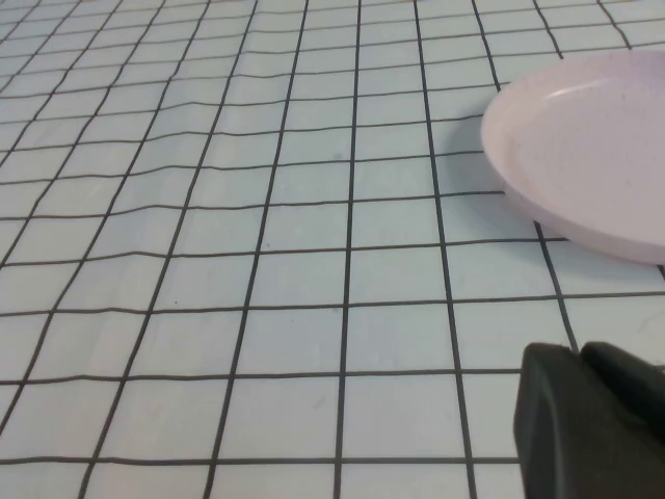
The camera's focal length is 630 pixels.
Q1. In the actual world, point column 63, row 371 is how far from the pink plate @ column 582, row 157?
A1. about 0.287 meters

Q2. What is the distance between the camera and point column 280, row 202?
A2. about 0.359 meters

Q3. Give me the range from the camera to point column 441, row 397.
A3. about 0.251 meters

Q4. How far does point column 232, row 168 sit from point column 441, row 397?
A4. about 0.207 meters

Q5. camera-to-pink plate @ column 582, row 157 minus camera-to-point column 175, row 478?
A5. about 0.109 meters

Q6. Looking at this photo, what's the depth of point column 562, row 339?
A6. about 0.264 meters

